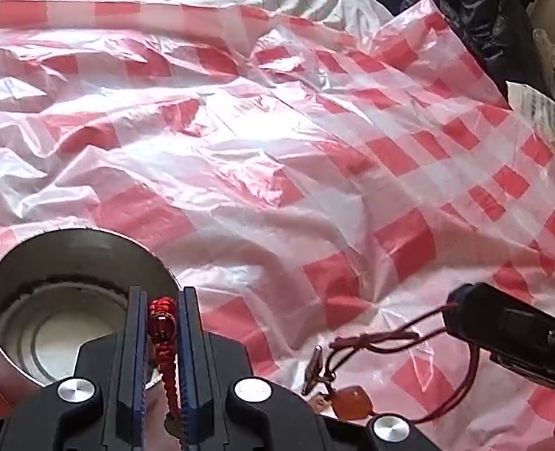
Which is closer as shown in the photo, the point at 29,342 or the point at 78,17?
the point at 29,342

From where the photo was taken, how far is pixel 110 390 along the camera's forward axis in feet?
0.267

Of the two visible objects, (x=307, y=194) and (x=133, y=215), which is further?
(x=307, y=194)

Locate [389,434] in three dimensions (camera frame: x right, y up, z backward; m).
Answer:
(0.022, -0.037, -0.074)

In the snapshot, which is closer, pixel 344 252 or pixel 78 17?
pixel 344 252

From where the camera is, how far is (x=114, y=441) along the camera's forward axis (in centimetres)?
7.0

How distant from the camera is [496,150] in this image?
673 mm

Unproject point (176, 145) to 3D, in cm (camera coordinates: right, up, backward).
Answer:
(-8.7, 6.9, -38.4)

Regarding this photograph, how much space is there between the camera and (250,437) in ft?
0.254

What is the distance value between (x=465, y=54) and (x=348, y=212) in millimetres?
573

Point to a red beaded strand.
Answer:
(163,340)

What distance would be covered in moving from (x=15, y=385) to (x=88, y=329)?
66 mm

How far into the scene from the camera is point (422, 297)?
0.388m

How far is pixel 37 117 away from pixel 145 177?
110 mm

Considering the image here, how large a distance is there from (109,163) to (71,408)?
0.940 ft

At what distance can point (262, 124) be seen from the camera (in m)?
0.451

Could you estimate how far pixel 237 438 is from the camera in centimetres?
7.7

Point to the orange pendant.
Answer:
(352, 400)

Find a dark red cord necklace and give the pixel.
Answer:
[394, 340]

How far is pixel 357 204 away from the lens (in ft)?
1.335
